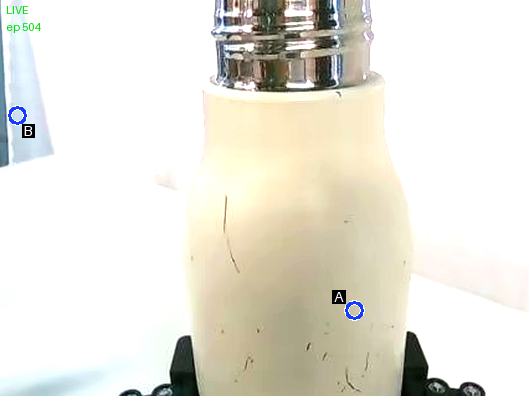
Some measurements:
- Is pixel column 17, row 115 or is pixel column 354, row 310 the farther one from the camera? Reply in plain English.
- Comparing how far pixel column 17, row 115 and pixel column 354, row 310 are from the camera, the farther is pixel column 17, row 115.
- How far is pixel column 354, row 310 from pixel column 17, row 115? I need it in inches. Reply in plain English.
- Pixel column 17, row 115 lies at a distance from pixel column 354, row 310 of about 36.5 inches.
